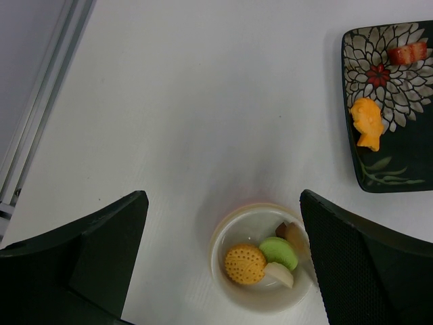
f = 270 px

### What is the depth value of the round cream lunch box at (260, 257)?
282 mm

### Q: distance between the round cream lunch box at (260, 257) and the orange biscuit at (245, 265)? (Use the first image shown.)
20 mm

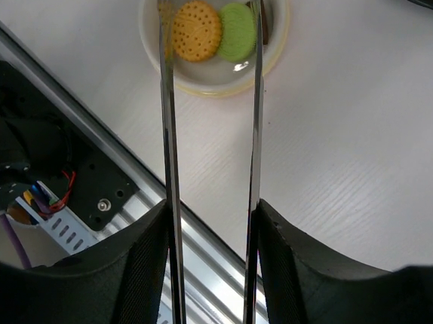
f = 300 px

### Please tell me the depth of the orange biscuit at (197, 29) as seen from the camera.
236 mm

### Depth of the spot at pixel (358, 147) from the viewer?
263 mm

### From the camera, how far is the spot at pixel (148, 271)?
91 mm

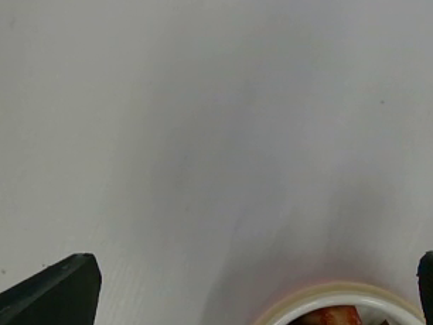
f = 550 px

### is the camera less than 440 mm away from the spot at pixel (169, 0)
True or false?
True

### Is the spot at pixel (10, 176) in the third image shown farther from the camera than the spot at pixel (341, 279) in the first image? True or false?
True

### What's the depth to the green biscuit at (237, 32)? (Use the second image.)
229 mm

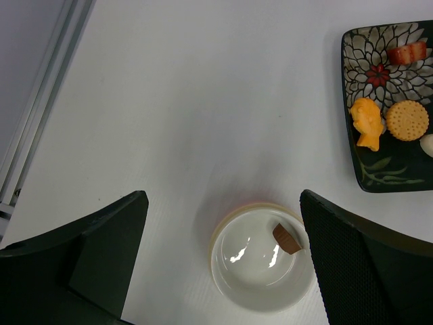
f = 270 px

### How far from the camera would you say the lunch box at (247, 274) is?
308 mm

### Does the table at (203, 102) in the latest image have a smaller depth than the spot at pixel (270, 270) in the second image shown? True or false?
False

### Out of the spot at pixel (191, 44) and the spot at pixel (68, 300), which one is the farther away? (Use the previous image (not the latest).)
The spot at pixel (191, 44)

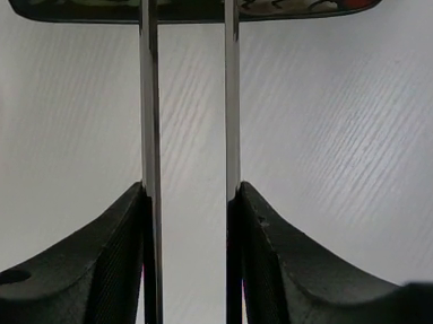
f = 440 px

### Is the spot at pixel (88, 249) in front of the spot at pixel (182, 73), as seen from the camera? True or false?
True

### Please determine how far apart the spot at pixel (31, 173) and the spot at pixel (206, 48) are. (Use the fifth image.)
135 mm

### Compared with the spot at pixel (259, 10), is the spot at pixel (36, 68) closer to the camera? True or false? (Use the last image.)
False

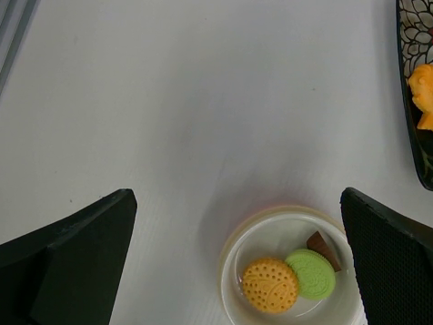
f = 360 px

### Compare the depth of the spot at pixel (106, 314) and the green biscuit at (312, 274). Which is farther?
The green biscuit at (312, 274)

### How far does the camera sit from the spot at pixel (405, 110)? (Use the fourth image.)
307 mm

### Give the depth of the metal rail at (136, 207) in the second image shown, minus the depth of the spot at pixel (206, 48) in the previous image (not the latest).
68 mm

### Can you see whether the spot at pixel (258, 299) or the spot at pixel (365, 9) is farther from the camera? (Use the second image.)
The spot at pixel (258, 299)

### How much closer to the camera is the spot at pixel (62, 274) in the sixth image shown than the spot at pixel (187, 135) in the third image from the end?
231 mm

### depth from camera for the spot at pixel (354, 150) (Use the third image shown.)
321 mm

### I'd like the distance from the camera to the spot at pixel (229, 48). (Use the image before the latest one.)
240 mm

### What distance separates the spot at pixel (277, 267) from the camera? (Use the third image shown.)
318 mm

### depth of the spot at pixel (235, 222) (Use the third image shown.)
322 mm

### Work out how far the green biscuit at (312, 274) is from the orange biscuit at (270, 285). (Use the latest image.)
35 mm

